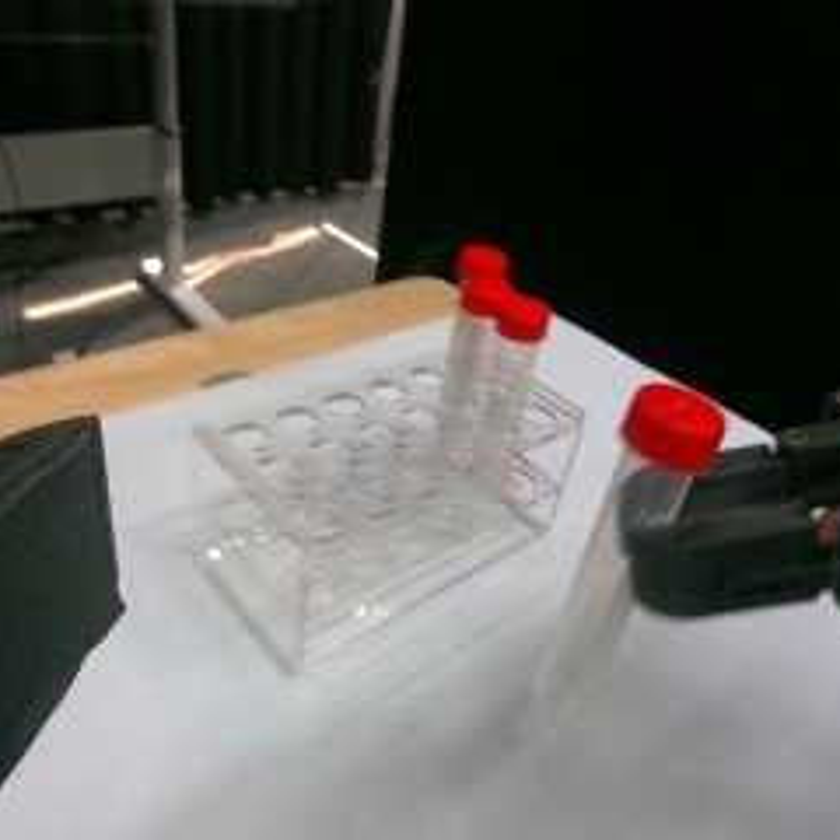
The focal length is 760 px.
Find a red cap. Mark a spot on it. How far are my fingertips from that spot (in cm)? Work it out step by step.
Where the fingertips would meet: at (467, 472), depth ≈ 11.4 cm
Red cap: at (673, 428), depth ≈ 15.9 cm
Ahead = object depth - fingertip depth = 15.9 - 11.4 = 4.5 cm
Right of the fingertips ≈ 4.7 cm
Down from the fingertips ≈ -0.6 cm
Total distance = sqrt(ahead^2 + right^2 + down^2) = sqrt(4.5^2 + 4.7^2 + (-0.6)^2) = 6.5 cm
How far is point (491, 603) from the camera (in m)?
0.34
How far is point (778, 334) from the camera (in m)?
1.01
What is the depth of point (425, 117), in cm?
143.7
